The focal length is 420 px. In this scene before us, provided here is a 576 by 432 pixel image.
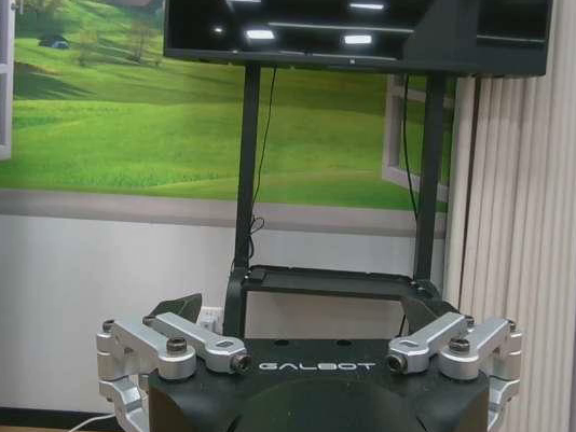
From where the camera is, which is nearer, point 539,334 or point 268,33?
point 268,33

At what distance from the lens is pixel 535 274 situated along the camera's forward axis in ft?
3.964

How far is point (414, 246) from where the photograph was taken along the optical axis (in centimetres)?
134.9

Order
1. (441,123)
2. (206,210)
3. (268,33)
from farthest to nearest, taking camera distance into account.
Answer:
(206,210) > (441,123) > (268,33)

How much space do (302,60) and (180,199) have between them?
0.572 meters

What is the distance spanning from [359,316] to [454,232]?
397mm

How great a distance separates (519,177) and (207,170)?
0.916 meters

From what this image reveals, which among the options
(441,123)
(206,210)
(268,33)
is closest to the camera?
(268,33)

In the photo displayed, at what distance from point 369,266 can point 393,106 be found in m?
0.512

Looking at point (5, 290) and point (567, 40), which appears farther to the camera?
point (5, 290)

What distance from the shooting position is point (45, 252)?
1.324 metres

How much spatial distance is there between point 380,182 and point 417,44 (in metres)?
0.430

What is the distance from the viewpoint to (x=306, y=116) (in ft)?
4.284

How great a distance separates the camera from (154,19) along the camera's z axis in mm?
1273

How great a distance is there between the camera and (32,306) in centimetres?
133.8

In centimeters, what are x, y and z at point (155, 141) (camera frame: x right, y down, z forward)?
(-41.3, -23.3, 130.4)

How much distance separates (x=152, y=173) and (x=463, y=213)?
37.19 inches

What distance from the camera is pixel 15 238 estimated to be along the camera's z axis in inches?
51.89

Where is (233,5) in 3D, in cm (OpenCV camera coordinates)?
(-13.8, -53.3, 104.6)

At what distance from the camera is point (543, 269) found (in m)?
1.207

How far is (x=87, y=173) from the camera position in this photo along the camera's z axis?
1.307 meters

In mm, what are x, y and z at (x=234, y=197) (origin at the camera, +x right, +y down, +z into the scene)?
(-168, -58, 1322)

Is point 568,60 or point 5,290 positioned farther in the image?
point 5,290
